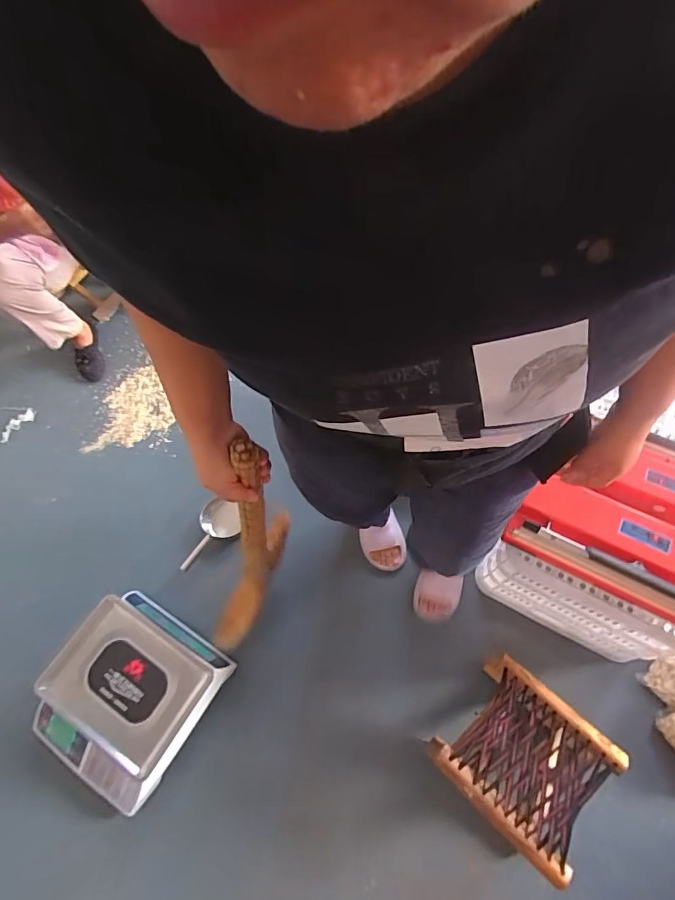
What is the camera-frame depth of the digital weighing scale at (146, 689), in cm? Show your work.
Edges: (183, 621), (69, 769)
Real span across the line of sight ≈ 42.4 cm
Span in pixels = √((183 - 69)² + (769 - 621)²) = 187 px
Focal length ≈ 450 px
Distance = focal length · real span / span in pixels = 450 · 42.4 / 187 = 102.0 cm
